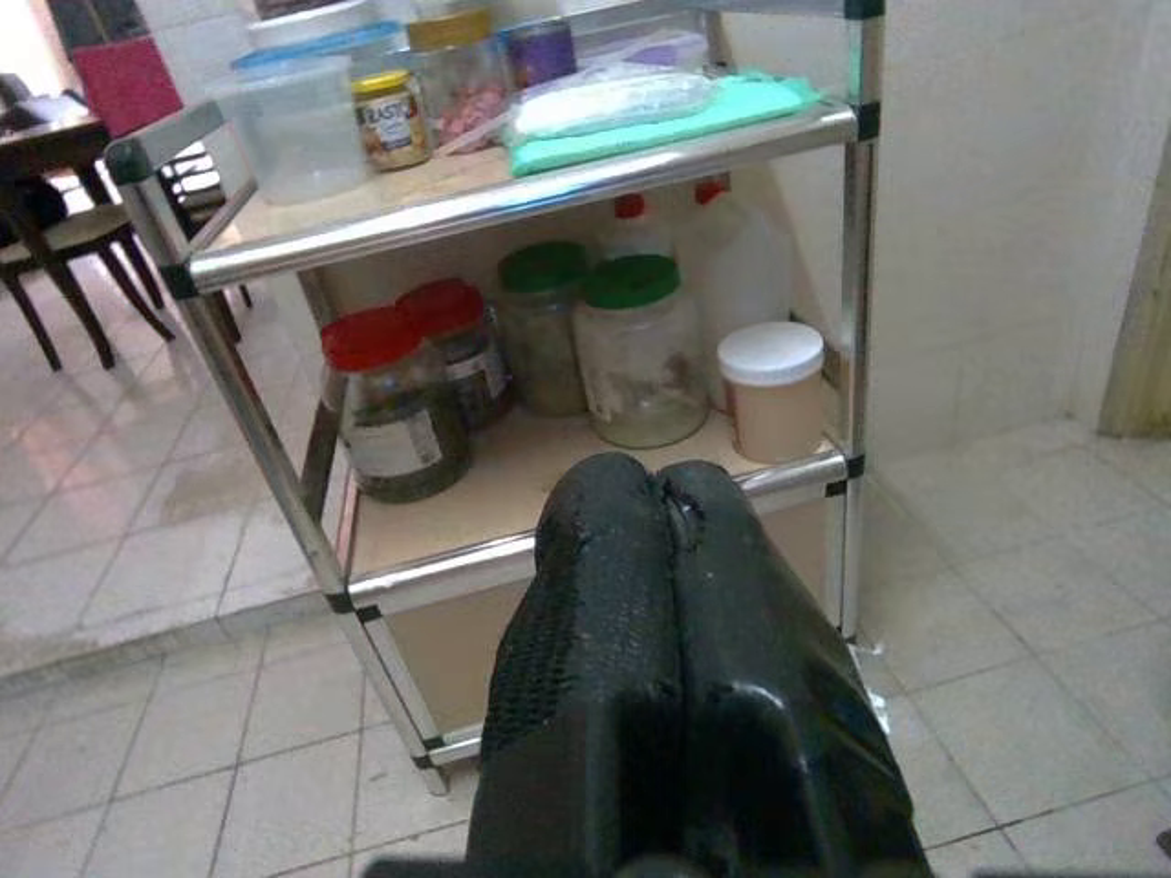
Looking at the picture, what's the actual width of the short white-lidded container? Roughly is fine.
Roughly 9 cm.

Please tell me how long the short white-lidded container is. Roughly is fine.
Roughly 15 cm.

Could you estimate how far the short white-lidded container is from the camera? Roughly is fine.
Roughly 74 cm.

